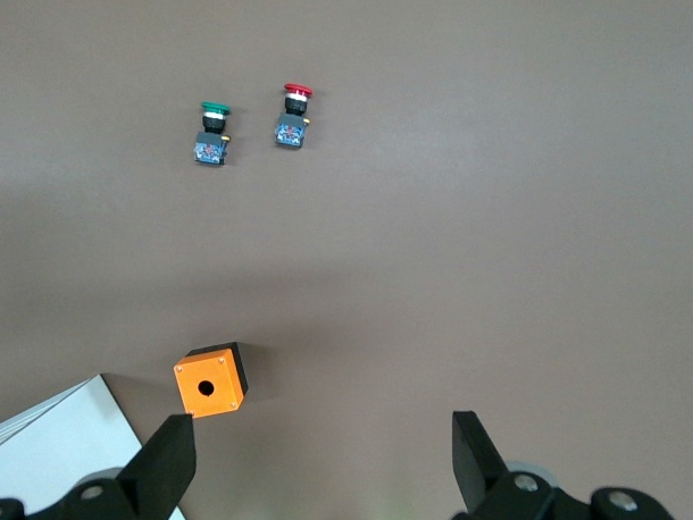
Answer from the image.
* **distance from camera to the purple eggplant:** not visible
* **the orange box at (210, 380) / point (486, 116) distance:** 0.521 m
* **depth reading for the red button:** 0.587 m
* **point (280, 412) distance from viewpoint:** 0.665 m
